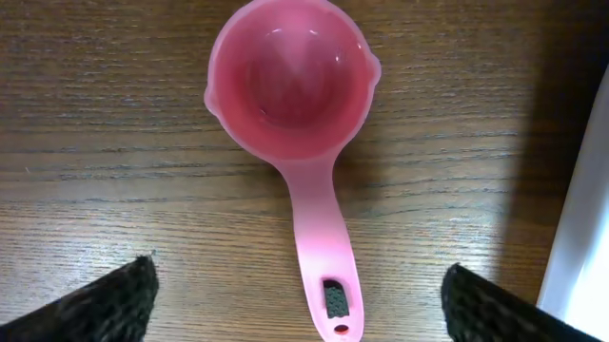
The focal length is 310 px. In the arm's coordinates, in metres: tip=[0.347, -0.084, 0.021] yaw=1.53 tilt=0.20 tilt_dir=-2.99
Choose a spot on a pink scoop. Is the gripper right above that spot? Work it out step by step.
Pink scoop: at (295, 66)
Going straight down, the gripper lands at: (305, 239)
Gap right in the image ≈ -0.005 m
Gap up in the image ≈ 0.065 m
Image right, in the arm's axes = (cos(yaw), sin(yaw)) = (cos(1.53), sin(1.53)) = (0.041, 0.999)
Image up, in the arm's axes = (-sin(yaw), cos(yaw)) = (-0.999, 0.041)
Move = gap right · image right + gap up · image up = -0.005 · (0.041, 0.999) + 0.065 · (-0.999, 0.041) = (-0.065, -0.002) m
New position = tip + move = (0.347, -0.084) + (-0.065, -0.002) = (0.282, -0.086) m
Distance to move = √((-0.065)² + (-0.002)²) = 0.065 m
Lined up (within 0.02 m)? 0.065 ≥ 0.02, so no
